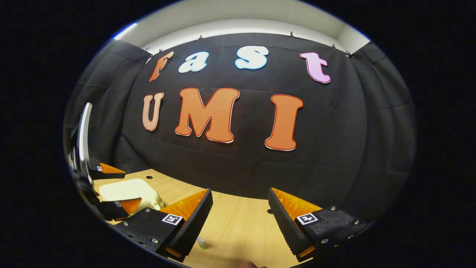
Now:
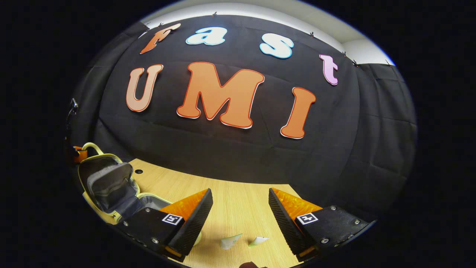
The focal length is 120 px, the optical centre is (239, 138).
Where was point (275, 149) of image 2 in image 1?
[262, 163]
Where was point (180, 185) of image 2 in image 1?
[177, 191]
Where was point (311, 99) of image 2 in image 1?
[297, 104]
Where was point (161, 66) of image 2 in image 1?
[162, 94]
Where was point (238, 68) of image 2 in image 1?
[216, 88]
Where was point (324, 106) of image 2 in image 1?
[317, 109]
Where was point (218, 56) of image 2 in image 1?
[202, 80]
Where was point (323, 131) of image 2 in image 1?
[322, 138]
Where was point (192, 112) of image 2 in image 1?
[185, 130]
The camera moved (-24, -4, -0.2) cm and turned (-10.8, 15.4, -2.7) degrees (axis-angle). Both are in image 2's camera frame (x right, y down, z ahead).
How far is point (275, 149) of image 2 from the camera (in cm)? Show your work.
Same point in image 1: (262, 163)
Lens distortion: small
With the camera's turn undone = (262, 163) rotated by (10.8, -15.4, 2.7) degrees = (229, 140)
Disparity in x = 229 - 275 = -46 px
Pixels from centre = 229 - 239 = -10 px
Depth = (focal length * move right - pixels from centre * move ahead) / disparity = (120 * (-24) - (-10) * (-0.2)) / (-46) = (-2880 - 2) / (-46) = -2882 / (-46) = 62.7 cm
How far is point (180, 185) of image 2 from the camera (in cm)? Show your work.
Same point in image 1: (177, 191)
Lens distortion: too large to triangulate
Depth by eye ~ 52.9 cm
